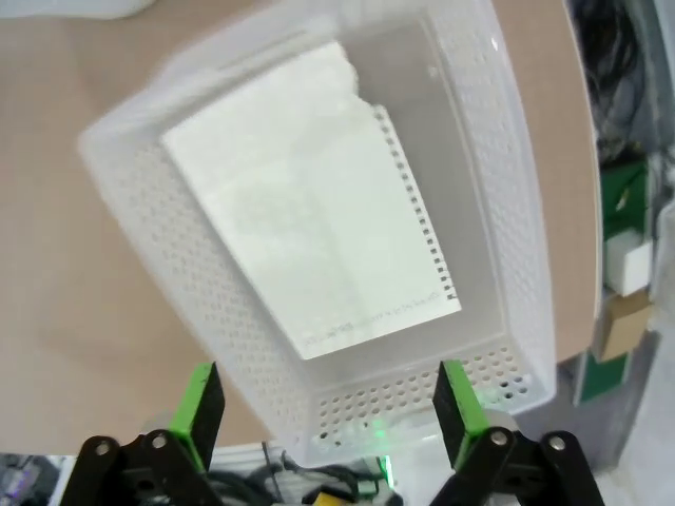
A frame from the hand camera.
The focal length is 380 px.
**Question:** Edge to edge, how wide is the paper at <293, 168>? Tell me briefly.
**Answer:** 13.7 cm wide.

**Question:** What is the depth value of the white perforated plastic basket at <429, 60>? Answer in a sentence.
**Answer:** That's 21.0 cm.

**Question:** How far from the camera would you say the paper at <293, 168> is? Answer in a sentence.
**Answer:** The camera is 24.7 cm from the paper at <293, 168>.

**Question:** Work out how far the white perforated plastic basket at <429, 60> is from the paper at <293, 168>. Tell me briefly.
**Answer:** Approximately 11.2 cm.

